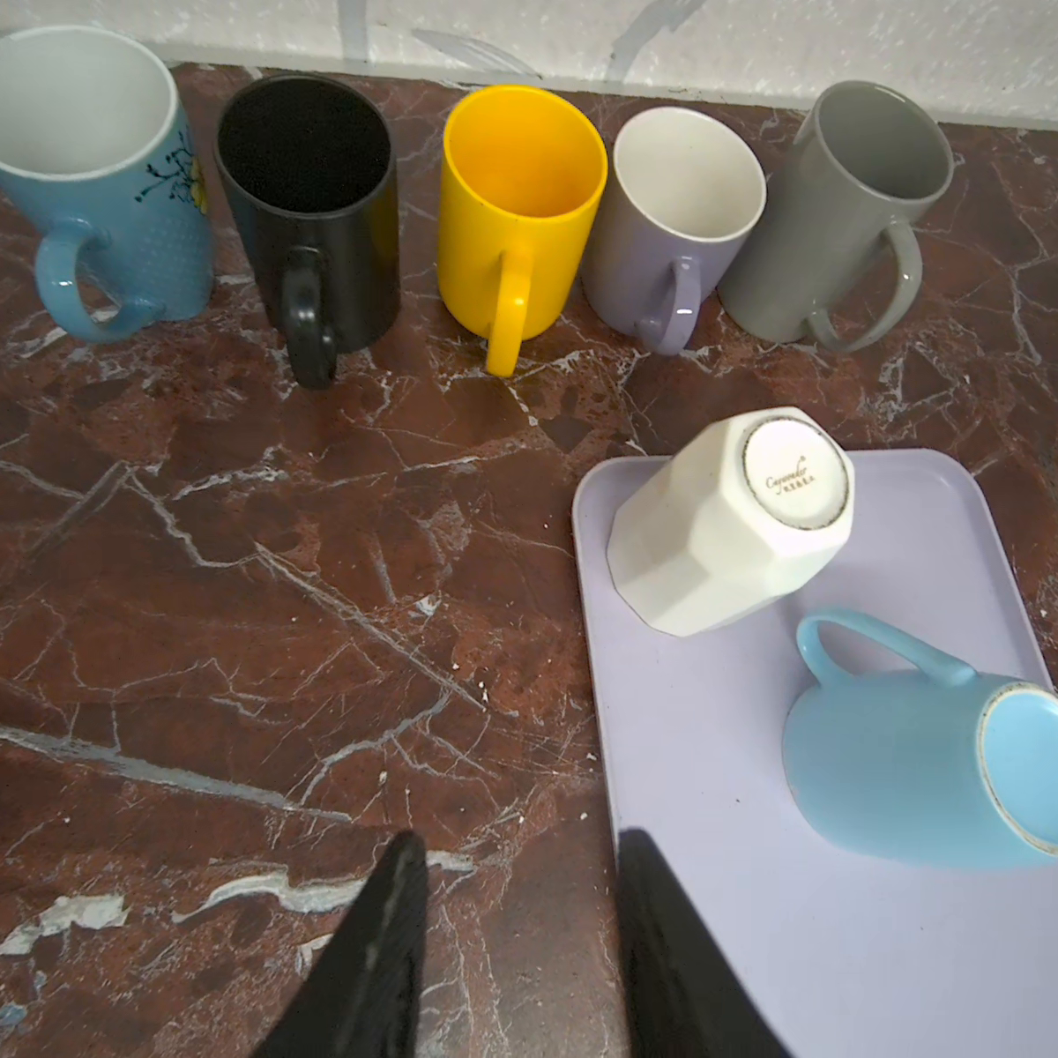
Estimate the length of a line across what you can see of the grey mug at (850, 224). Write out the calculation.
Physical size ≈ 8.8 cm
Endpoints: (768, 186), (920, 257)
Size in the image = √((920 − 768)² + (257 − 186)²) = 168 px
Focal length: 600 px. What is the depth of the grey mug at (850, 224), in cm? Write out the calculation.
Depth = focal length × physical size / size in the image = 600 × 8.8 / 168 = 31.4 cm
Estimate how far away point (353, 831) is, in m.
0.272
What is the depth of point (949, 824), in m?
0.229
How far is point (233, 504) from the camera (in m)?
0.309
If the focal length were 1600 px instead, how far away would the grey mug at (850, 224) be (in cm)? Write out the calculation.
Depth = focal length × physical size / size in the image = 1600 × 8.8 / 168 = 83.8 cm
